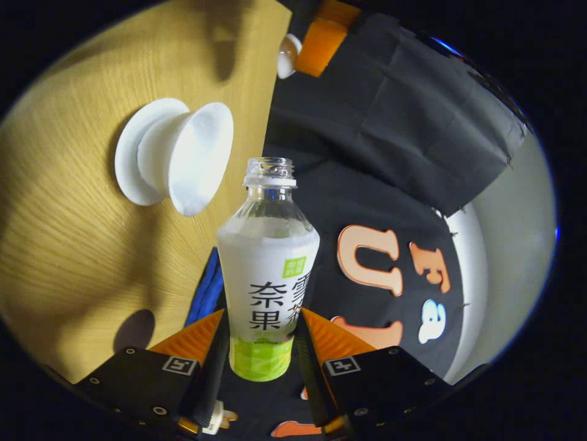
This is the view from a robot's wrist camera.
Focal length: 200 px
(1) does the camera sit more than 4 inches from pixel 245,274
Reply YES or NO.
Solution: NO
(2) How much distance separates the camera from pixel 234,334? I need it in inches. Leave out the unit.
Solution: 4
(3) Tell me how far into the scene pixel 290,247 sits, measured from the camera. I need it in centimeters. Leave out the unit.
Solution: 8
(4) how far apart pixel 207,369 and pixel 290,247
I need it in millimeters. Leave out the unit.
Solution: 74
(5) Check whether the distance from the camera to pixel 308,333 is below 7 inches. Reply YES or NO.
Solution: YES
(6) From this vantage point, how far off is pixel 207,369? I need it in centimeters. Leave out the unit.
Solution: 5
